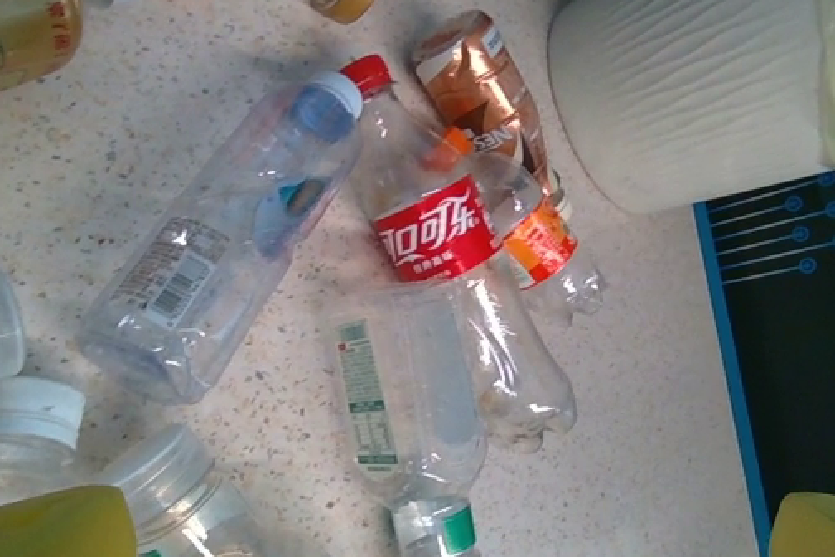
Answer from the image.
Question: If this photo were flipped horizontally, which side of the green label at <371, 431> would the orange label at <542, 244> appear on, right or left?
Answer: Left

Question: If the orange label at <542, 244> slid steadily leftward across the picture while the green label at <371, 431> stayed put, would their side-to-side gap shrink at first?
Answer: Yes

